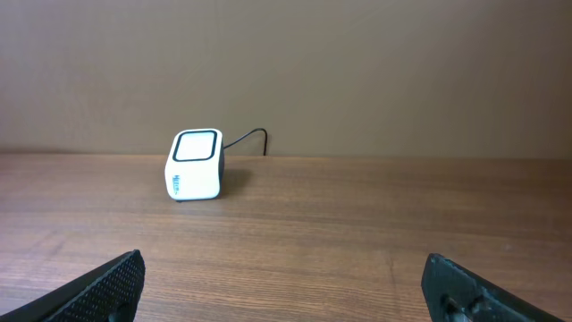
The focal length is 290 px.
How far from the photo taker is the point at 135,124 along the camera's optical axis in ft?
2.174

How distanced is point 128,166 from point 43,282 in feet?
1.054

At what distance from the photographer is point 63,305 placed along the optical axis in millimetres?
62

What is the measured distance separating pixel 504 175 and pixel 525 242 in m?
0.197

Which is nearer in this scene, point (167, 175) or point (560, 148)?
point (167, 175)

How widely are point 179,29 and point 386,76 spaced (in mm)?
407

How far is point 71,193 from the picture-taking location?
0.533 metres

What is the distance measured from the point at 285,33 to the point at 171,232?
0.394 metres

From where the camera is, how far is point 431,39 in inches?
20.02

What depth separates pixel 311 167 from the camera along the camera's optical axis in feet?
1.918

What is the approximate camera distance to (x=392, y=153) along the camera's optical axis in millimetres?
612

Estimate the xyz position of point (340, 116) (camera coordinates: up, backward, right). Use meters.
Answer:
(0.088, -0.591, 0.118)

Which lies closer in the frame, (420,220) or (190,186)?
(420,220)

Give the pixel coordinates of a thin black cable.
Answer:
[265,140]

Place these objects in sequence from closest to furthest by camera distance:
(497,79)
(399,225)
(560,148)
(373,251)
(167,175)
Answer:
(373,251), (399,225), (167,175), (497,79), (560,148)

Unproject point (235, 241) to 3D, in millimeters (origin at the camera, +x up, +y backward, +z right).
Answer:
(-110, -392, -65)

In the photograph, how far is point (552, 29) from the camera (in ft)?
1.571

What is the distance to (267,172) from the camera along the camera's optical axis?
57.6 cm
